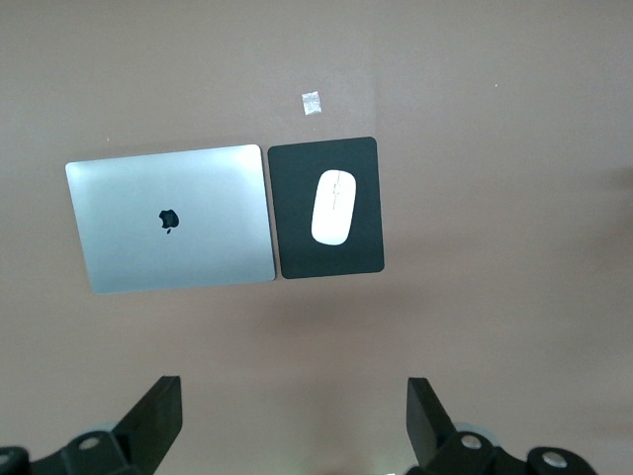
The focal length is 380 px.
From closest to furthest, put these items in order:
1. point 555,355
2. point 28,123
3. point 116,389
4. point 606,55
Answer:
point 606,55, point 28,123, point 555,355, point 116,389

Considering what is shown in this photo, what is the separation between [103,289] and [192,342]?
170 millimetres

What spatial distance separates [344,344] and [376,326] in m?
0.061

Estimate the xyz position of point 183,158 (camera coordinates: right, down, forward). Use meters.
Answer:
(-0.205, -0.125, 0.576)

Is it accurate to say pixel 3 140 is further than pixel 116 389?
No

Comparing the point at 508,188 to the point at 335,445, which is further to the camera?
the point at 335,445

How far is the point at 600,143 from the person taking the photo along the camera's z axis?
0.552 metres

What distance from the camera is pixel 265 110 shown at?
562 millimetres

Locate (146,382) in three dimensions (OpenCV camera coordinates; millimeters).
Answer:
(-300, 245, 662)

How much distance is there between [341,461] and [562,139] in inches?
25.11

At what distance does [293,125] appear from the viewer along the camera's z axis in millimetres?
565

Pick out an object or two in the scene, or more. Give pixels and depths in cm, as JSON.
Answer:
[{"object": "mouse", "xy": [333, 206], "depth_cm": 58.5}]

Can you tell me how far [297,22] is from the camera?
53.5 centimetres

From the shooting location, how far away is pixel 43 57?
22.00 inches

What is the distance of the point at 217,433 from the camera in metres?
0.678

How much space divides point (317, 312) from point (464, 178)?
1.006 feet

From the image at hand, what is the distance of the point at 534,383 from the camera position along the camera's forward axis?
2.080 ft

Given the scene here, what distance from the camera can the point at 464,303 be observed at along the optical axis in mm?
610
